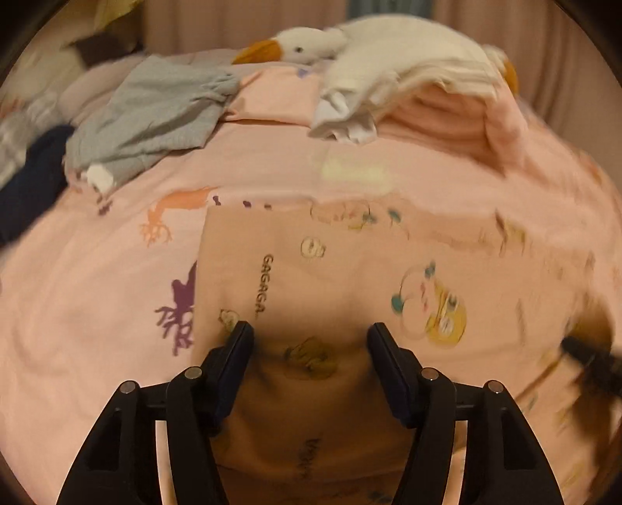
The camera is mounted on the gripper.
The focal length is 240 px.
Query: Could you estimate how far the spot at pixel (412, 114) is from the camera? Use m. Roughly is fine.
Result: 0.23m
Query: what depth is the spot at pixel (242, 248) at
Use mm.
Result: 141mm
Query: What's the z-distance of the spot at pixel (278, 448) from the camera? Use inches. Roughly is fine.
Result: 3in
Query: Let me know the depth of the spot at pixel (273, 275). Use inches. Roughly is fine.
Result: 5in
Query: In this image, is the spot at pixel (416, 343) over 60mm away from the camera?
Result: yes
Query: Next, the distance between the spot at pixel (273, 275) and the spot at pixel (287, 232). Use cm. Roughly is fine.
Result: 3cm
